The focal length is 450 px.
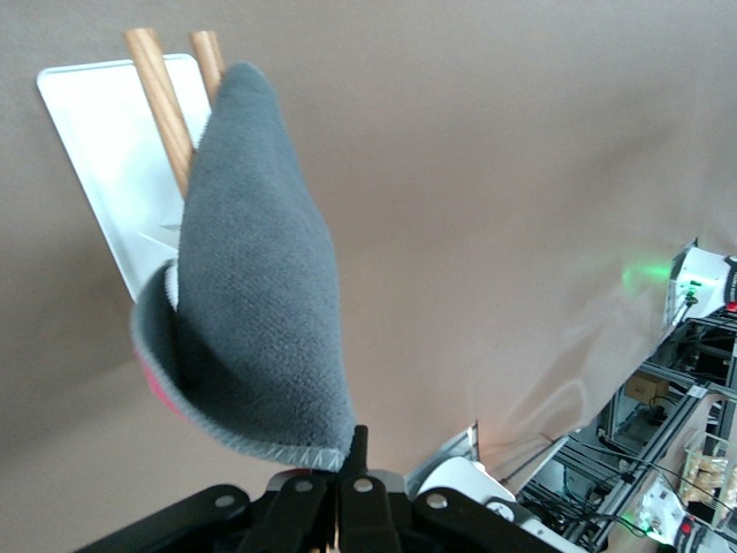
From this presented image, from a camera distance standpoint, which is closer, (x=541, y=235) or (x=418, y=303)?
(x=418, y=303)

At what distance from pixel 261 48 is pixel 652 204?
98.9 cm

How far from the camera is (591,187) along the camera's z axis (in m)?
0.81

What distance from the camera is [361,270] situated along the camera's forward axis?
0.50 m

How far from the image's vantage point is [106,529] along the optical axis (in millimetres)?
383

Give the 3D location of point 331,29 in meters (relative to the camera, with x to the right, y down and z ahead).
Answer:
(-0.038, -0.234, 0.412)

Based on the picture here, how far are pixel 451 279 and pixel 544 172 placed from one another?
0.818ft

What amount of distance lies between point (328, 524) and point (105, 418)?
0.32 m

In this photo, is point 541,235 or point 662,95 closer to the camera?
point 541,235

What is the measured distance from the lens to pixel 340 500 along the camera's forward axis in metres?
0.11

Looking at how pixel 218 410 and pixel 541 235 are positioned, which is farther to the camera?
pixel 541 235

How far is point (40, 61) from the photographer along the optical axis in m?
0.29

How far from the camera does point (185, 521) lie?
0.330 ft

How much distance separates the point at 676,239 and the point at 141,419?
4.366ft

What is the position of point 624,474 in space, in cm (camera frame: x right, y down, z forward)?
(92.8, 70.7, 162.4)

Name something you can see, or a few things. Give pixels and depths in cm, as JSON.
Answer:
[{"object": "towel", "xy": [259, 288], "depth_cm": 14.5}, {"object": "rods", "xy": [161, 98], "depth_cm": 21.8}]

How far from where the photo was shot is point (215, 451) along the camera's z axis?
1.430 ft

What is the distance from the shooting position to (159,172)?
34.4 centimetres
